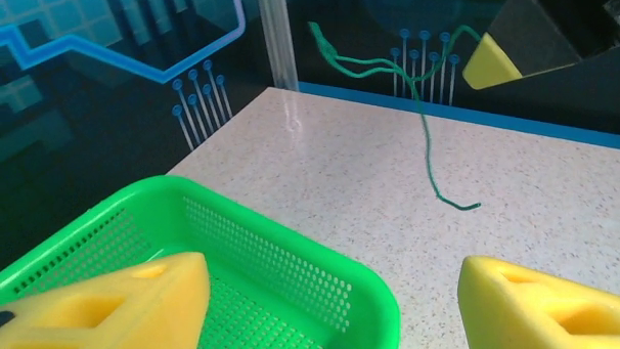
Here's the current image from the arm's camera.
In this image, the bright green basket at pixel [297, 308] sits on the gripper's left.
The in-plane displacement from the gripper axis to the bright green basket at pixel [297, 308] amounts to 38 millimeters left and 289 millimeters down.
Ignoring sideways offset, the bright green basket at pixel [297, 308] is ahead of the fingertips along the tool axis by 222 millimeters.
